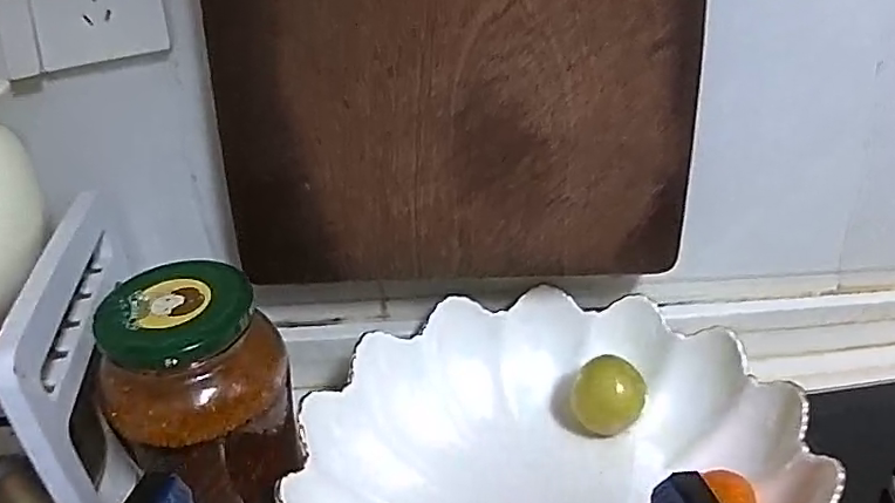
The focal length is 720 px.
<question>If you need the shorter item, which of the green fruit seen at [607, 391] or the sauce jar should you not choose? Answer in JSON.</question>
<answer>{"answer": "the sauce jar"}</answer>
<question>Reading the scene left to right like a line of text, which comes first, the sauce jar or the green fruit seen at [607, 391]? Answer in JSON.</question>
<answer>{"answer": "the sauce jar"}</answer>
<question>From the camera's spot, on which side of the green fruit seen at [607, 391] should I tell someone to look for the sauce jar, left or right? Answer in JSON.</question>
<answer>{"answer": "left"}</answer>
